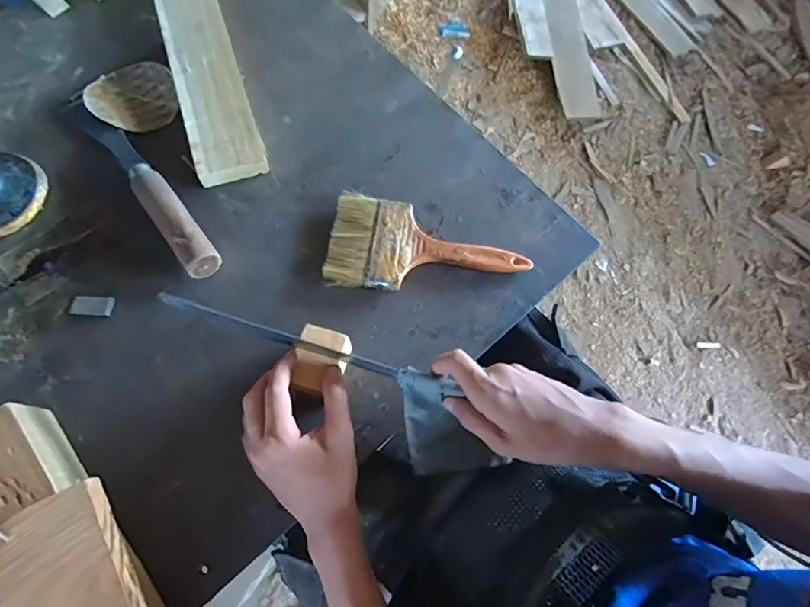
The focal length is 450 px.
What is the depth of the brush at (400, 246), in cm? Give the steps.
Edges: (331, 229), (532, 269)
Real size parallel to the image plane ≈ 19.4 cm
Size in the image = √((532 - 331)² + (269 - 229)²) = 205 px
Depth = focal length · real size / size in the image = 450 · 19.4 / 205 = 42.6 cm
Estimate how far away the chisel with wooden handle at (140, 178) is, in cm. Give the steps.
Edges: (81, 103), (211, 276)
Real size parallel to the image plane ≈ 20.7 cm
Size in the image = √((211 - 81)² + (276 - 103)²) = 216 px
Depth = focal length · real size / size in the image = 450 · 20.7 / 216 = 43.1 cm
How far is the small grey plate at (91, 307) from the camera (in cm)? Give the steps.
Edges: (70, 305), (114, 307)
Real size parallel to the image plane ≈ 3.9 cm
Size in the image = √((114 - 70)² + (307 - 305)²) = 44 px
Depth = focal length · real size / size in the image = 450 · 3.9 / 44 = 39.9 cm
